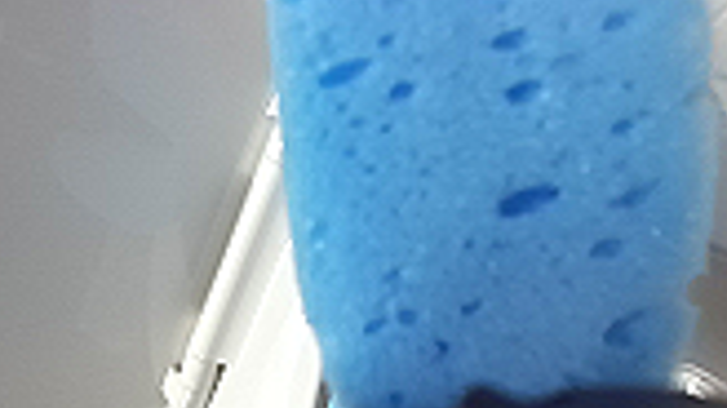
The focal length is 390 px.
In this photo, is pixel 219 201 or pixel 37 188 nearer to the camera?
pixel 37 188

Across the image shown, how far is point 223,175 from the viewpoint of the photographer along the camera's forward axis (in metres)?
0.23

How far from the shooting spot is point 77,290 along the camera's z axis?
0.21 m

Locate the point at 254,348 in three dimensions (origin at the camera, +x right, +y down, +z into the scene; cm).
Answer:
(-6.6, 8.7, 23.2)

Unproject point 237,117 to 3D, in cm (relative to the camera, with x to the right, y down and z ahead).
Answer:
(-7.6, -5.2, 23.1)

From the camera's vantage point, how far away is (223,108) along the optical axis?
0.23 m

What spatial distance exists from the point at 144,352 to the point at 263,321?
0.08m

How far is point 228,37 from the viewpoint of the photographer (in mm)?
218

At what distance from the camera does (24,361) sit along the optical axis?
204 mm

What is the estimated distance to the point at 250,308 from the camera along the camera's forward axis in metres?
0.24

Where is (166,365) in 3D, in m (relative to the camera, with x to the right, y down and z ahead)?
(-0.129, 0.106, 0.249)

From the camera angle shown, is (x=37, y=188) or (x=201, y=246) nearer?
(x=37, y=188)

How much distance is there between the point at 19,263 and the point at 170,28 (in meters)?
0.14

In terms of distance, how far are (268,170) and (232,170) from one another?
0.02 meters

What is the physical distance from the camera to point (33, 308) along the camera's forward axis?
20.1cm

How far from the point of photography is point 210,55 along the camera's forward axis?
0.705 ft

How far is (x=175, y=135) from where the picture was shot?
0.22 m

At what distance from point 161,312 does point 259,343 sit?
6.5 centimetres

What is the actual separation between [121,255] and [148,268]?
0.02 m

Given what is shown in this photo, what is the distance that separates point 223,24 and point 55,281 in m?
0.17
